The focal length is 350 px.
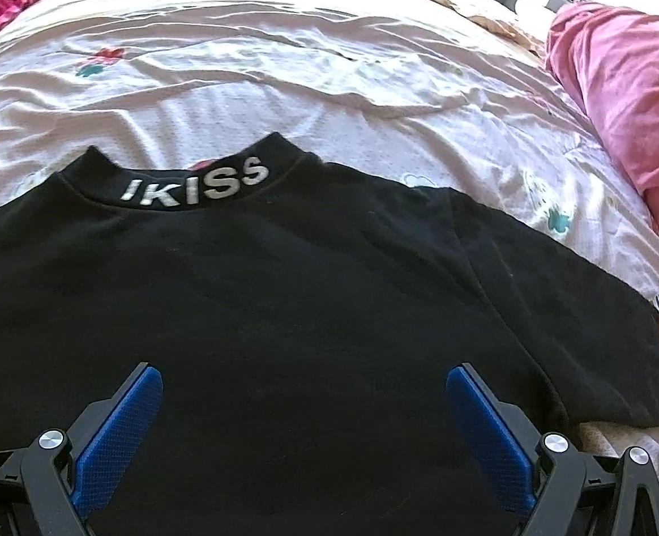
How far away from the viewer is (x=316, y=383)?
0.493ft

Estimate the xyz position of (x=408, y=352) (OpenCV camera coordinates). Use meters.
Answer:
(0.040, 0.041, 0.167)

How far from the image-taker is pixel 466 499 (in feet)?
0.42

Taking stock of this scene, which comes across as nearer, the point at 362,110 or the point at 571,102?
the point at 362,110

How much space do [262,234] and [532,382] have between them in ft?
0.57

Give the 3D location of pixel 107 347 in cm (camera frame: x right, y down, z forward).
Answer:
(-10.3, 3.7, 13.6)

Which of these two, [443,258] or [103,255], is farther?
[443,258]

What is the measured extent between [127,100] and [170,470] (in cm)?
28.6

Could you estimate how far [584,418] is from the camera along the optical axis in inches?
5.71

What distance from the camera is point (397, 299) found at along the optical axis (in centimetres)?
18.2

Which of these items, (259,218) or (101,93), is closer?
(259,218)

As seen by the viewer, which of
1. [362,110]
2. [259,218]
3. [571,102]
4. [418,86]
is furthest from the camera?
[571,102]

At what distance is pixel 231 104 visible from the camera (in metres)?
0.26

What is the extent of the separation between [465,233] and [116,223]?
218 millimetres

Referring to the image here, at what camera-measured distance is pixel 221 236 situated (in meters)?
0.18

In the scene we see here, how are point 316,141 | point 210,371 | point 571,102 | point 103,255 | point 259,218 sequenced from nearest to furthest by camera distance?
point 210,371 → point 103,255 → point 259,218 → point 316,141 → point 571,102

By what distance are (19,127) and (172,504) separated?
0.33 metres

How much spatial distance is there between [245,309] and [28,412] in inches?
4.81

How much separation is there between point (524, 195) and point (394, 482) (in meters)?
0.25

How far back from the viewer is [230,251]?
0.591 ft

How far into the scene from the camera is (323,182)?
0.714 ft

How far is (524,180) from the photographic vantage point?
0.910ft

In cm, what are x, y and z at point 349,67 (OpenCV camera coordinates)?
(2.6, -21.8, 33.6)
